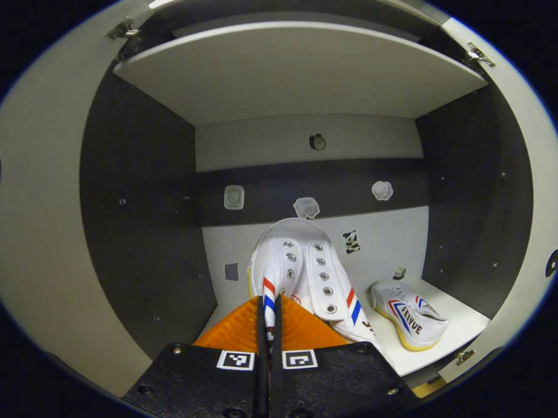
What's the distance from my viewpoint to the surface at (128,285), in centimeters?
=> about 13.7 cm
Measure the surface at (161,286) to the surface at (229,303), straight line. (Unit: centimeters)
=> about 22.0 cm
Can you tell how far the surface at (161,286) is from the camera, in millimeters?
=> about 199 mm
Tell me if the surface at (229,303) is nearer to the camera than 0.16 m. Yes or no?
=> no
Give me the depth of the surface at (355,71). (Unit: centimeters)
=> about 18.7 cm
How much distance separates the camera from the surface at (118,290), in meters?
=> about 0.120 m
